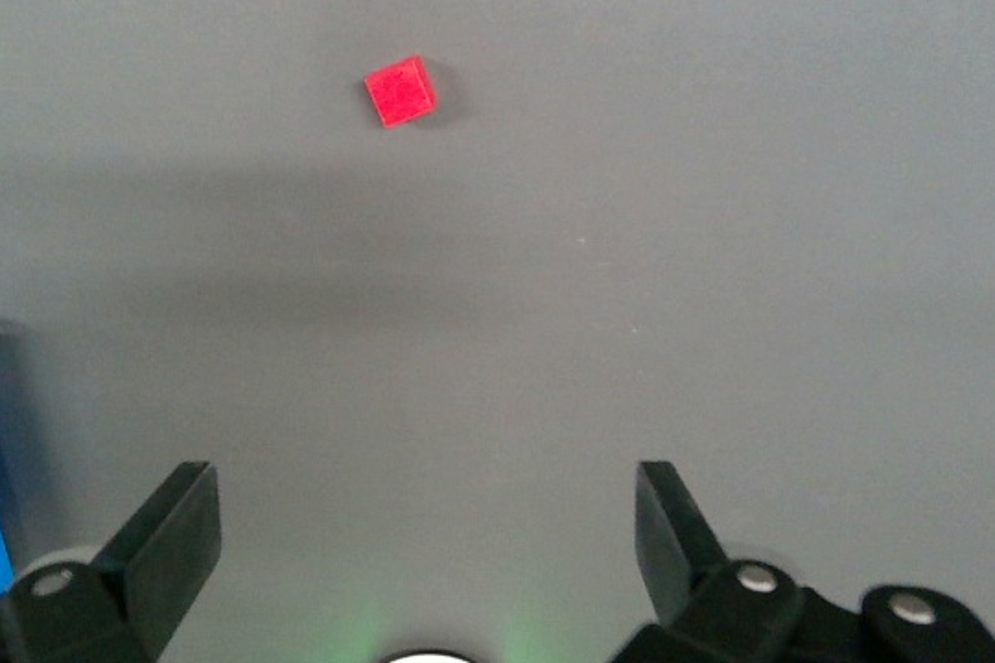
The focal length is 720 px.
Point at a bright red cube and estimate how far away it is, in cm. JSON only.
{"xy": [400, 87], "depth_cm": 48.0}
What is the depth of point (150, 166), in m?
0.530
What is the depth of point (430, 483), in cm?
61.4
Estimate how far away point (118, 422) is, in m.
0.606
